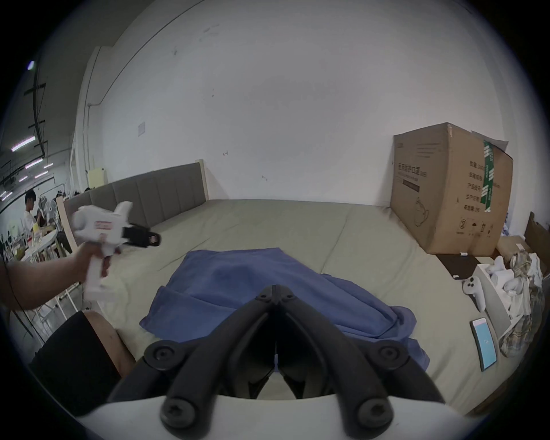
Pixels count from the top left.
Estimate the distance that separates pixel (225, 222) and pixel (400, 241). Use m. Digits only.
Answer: 0.855
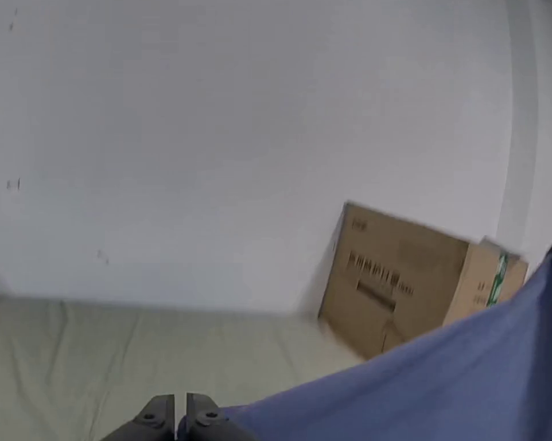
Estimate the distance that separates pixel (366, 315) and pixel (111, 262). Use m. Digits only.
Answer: 0.946
